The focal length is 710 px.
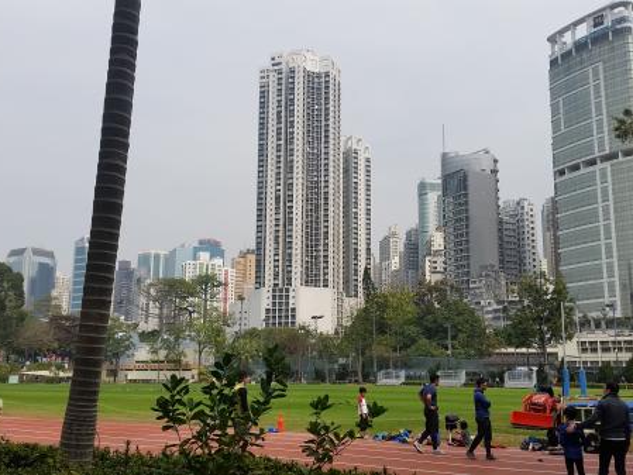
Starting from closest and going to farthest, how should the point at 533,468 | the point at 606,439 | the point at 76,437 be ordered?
the point at 76,437, the point at 606,439, the point at 533,468

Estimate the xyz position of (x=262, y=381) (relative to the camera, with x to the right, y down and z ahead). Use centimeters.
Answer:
(-43, 116, 566)

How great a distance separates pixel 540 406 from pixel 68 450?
17.8 meters

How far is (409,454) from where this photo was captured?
1672cm

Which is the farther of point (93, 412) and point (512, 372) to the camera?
point (512, 372)

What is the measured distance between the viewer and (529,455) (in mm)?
16681

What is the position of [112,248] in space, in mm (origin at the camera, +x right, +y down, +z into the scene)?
(-2387, 132, 8151)

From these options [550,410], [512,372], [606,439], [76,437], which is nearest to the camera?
[76,437]

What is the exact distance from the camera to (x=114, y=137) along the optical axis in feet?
27.8

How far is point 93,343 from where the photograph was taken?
7908mm

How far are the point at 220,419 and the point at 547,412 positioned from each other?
18530 mm

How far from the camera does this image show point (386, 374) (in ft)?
256

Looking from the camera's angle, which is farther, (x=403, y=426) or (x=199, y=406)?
(x=403, y=426)

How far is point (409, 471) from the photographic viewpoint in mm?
13890

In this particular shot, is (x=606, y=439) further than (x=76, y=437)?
Yes

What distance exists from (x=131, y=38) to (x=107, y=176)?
183cm

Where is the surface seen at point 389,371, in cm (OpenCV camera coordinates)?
(804, 1474, 7798)

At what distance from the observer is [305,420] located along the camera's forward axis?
26.2m

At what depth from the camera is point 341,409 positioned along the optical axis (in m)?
31.6

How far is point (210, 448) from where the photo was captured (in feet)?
18.5

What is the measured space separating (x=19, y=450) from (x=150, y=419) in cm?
1832

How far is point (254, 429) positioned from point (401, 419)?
21906mm

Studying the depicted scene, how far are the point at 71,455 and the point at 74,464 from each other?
0.37 metres
